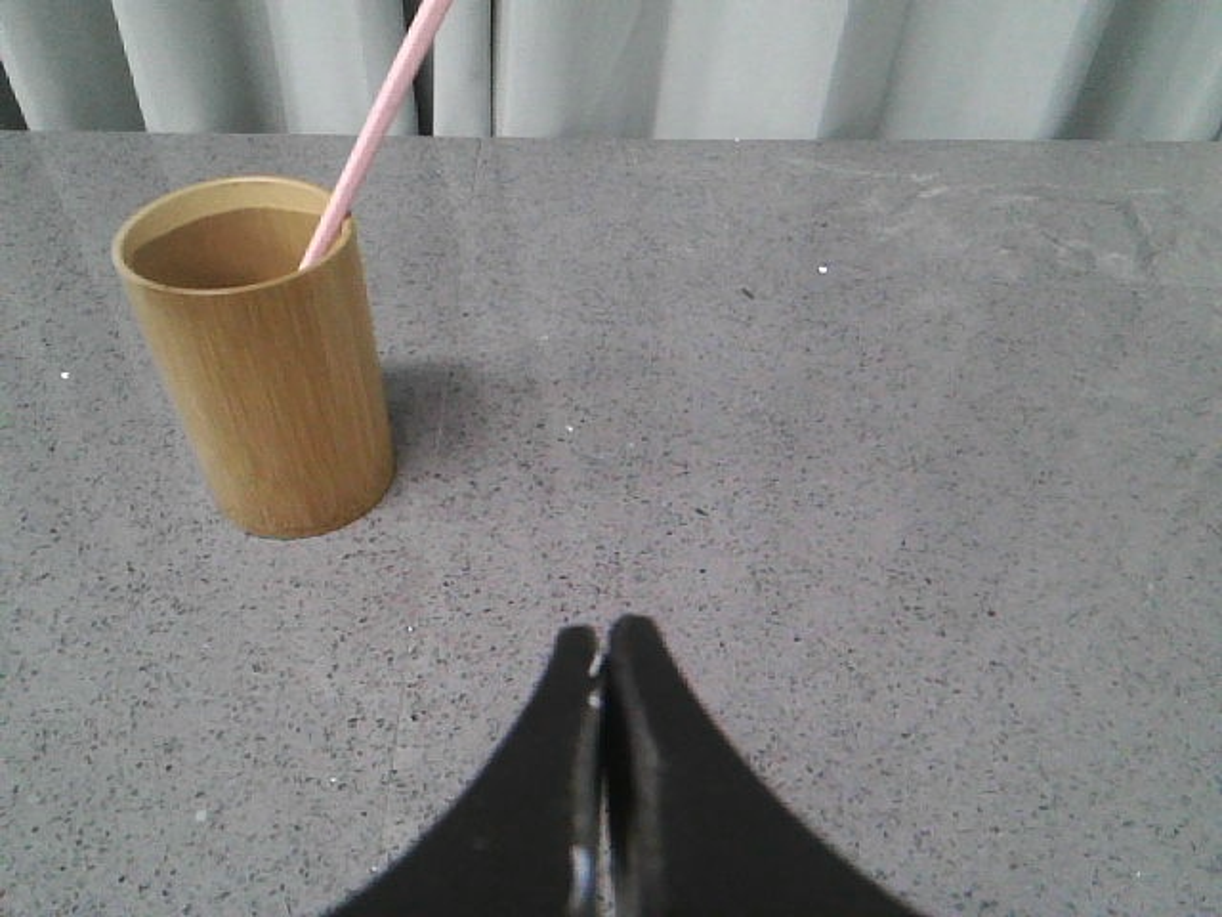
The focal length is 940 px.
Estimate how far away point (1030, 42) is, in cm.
65.8
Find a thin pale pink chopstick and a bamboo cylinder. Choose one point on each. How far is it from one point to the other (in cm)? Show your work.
Thin pale pink chopstick: pixel (358, 153), depth ≈ 33.3 cm
Bamboo cylinder: pixel (264, 354), depth ≈ 33.1 cm
Offset across the image ≈ 7.8 cm
Depth offset = 33.3 - 33.1 = 0.2 cm
Straight-line distance = sqrt(offset across the image^2 + depth offset^2) = sqrt(7.8^2 + 0.2^2) = 7.8 cm
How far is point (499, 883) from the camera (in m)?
0.064
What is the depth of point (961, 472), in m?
0.446
